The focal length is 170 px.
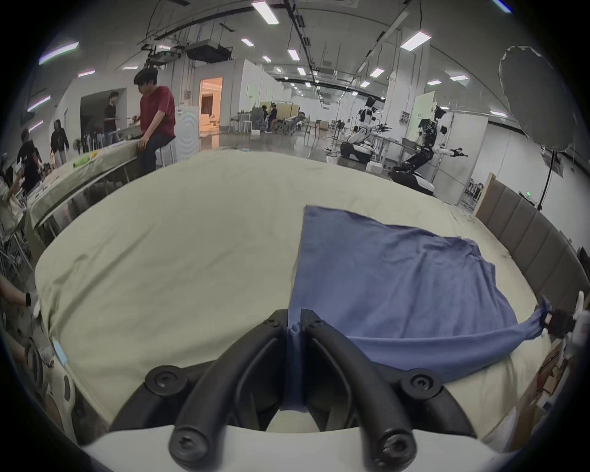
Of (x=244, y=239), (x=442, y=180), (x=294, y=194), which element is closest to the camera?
(x=244, y=239)

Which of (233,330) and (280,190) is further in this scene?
(280,190)

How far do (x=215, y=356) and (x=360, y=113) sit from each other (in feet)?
14.126

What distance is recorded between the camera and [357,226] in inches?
15.71

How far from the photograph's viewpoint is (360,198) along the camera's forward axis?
565 mm

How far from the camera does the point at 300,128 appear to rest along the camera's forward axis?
6089mm

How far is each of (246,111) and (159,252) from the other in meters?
7.557

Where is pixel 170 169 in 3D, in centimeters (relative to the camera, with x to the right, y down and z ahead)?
(-54.3, -29.5, 59.9)

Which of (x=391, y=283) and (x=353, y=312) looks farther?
(x=391, y=283)

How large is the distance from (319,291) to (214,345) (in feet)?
0.518

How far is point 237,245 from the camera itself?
0.296 metres

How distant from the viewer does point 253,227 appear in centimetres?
34.3

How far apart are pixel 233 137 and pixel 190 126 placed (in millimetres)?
3032

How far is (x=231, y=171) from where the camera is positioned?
1.985ft

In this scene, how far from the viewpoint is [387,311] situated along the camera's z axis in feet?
0.732

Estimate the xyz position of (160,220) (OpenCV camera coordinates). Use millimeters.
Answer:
(-304, -38, 317)

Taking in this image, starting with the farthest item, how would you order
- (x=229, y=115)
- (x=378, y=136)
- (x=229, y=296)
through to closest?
(x=229, y=115) → (x=378, y=136) → (x=229, y=296)

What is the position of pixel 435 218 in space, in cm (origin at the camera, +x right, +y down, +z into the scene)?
(59.1, -7.8, 58.1)

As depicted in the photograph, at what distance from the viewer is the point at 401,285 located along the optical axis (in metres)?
0.268

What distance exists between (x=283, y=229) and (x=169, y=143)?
6.538 feet

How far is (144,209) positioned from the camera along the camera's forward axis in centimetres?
34.3

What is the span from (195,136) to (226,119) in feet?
15.641

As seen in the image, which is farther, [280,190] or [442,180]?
[442,180]
